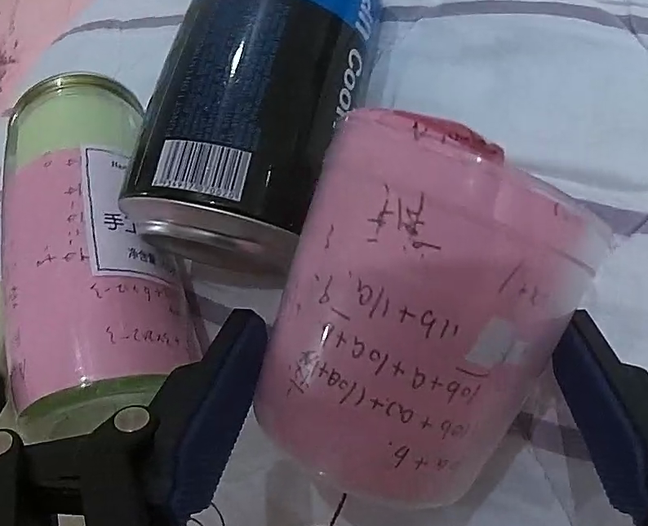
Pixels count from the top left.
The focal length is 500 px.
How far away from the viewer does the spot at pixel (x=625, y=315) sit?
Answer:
Its depth is about 0.108m.
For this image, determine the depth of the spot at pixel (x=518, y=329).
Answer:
The depth is 0.088m.
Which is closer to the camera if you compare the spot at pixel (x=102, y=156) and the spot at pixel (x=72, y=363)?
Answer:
Going with the spot at pixel (x=72, y=363).
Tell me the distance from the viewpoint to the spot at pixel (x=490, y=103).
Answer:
Somewhere near 0.140m.
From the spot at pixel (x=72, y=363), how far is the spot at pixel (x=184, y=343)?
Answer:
That's roughly 0.036m.
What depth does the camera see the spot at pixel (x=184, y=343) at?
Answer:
It's roughly 0.145m from the lens.
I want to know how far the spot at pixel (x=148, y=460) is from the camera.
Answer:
Roughly 0.075m from the viewpoint.
